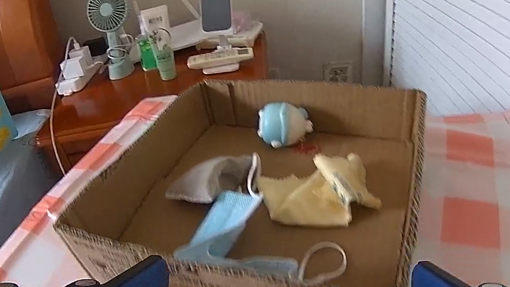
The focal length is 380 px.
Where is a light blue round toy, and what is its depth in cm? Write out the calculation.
Position in the image: (282, 125)
Endpoints: (258, 124), (312, 124)
Apparent size = 312 - 258 = 54 px
Real size ≈ 5.7 cm
Depth = focal length × real size / apparent size = 380 × 5.7 / 54 = 40.1 cm
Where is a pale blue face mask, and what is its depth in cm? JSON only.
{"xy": [223, 226], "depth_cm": 27.9}
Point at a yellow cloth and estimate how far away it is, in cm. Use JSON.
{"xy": [320, 198], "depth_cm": 31.3}
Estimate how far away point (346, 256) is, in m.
0.28
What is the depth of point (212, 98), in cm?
43.0
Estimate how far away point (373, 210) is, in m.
0.31
